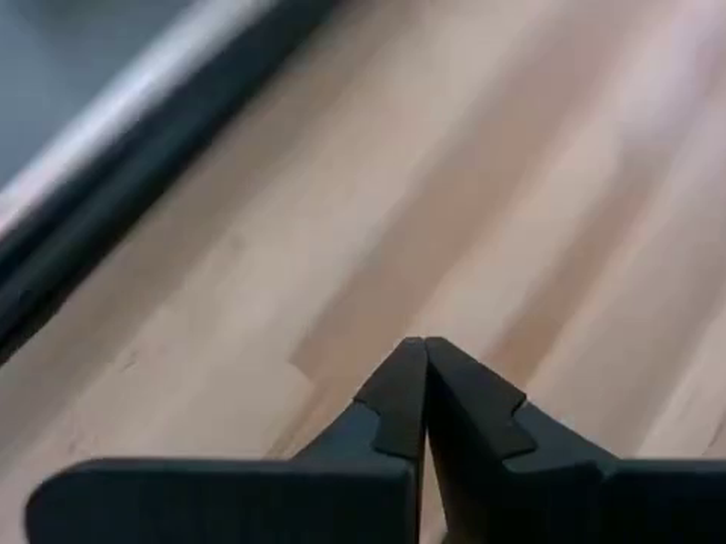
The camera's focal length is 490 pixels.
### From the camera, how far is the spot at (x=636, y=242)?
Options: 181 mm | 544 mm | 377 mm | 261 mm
181 mm

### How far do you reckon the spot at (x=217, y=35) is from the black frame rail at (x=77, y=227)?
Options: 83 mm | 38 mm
83 mm

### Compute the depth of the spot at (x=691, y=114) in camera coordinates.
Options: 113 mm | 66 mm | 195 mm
195 mm

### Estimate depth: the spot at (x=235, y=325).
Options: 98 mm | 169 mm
169 mm

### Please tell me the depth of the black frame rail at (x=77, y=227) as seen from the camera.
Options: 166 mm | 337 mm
166 mm

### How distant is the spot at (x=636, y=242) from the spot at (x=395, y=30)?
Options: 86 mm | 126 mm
126 mm

